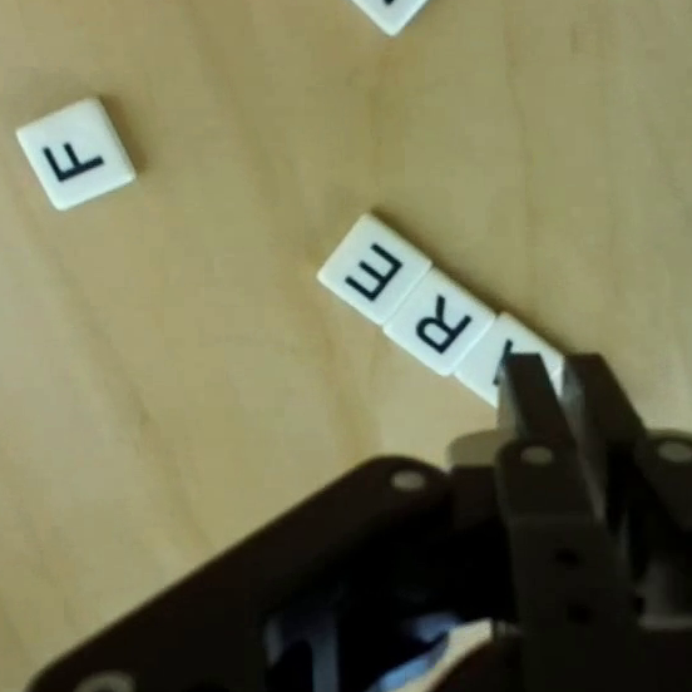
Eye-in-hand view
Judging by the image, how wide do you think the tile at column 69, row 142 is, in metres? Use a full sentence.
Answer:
The estimated width of the tile at column 69, row 142 is 0.019 m.
